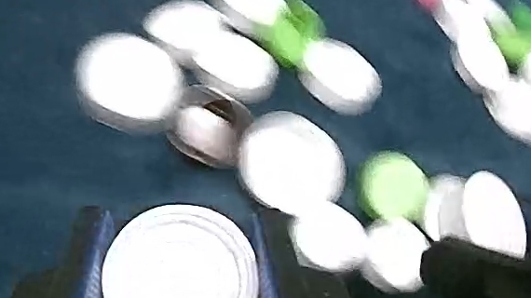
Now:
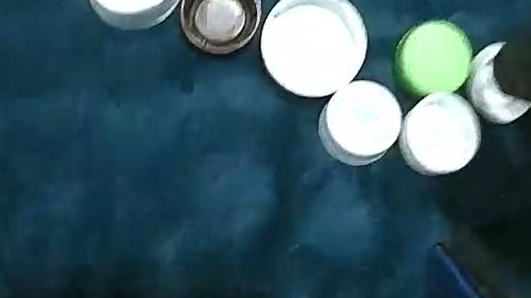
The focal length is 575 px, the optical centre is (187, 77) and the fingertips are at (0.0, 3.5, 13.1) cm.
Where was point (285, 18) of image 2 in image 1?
[263, 136]
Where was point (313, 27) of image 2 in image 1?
[289, 148]
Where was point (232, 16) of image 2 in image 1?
[217, 129]
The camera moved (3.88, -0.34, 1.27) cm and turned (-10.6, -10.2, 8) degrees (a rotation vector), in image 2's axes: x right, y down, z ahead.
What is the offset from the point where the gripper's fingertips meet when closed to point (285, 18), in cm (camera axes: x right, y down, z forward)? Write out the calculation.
In image 1: (263, 136)
Lens distortion: small
Corrected for the turn = (263, 136) rotated by (10.6, 10.2, -8) degrees = (371, 11)
Parallax in x = 371 - 285 = 86 px
Pixels from centre = 371 - 187 = 184 px
Depth = (focal length × move right - pixels from centre × move ahead) / parallax = (575 × 3.88 - 184 × 1.27) / 86 = (2231 - 233.68) / 86 = 1997.32 / 86 = 23.2 cm
Right of the camera = (x - centre x) × depth / focal length = (285 - 187) × 23.2 / 575 = 4.0 cm
Down from the camera = (y - centre y) × depth / focal length = (18 - 77) × 23.2 / 575 = -2.4 cm
Offset = (right, down, depth) - fingertips = (4.0, -2.4, 23.2) - (0.0, 3.5, 13.1) = (4.0, -5.9, 10.1) cm
Between the fingers? no
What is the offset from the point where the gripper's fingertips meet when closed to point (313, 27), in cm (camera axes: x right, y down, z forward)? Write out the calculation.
In image 1: (289, 148)
Lens distortion: small
Corrected for the turn = (289, 148) rotated by (10.6, 10.2, -8) degrees = (401, 19)
Parallax in x = 401 - 313 = 88 px
Pixels from centre = 401 - 187 = 214 px
Depth = (focal length × move right - pixels from centre × move ahead) / parallax = (575 × 3.88 - 214 × 1.27) / 88 = (2231 - 271.78) / 88 = 1959.22 / 88 = 22.3 cm
Right of the camera = (x - centre x) × depth / focal length = (313 - 187) × 22.3 / 575 = 4.9 cm
Down from the camera = (y - centre y) × depth / focal length = (27 - 77) × 22.3 / 575 = -1.9 cm
Offset = (right, down, depth) - fingertips = (4.9, -1.9, 22.3) - (0.0, 3.5, 13.1) = (4.9, -5.4, 9.2) cm
Between the fingers? no
